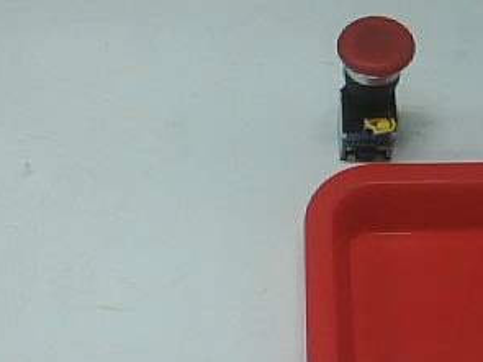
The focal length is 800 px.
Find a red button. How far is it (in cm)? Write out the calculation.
Pixel: (375, 45)
Endpoints: (338, 46), (415, 46)
Size in pixels = 415 - 338 = 77 px
Physical size: about 3.7 cm
Distance = focal length * physical size / size in pixels = 800 * 3.7 / 77 = 38.4 cm
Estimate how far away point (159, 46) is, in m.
0.497
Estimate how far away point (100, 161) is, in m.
0.453
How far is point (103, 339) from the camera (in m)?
0.396
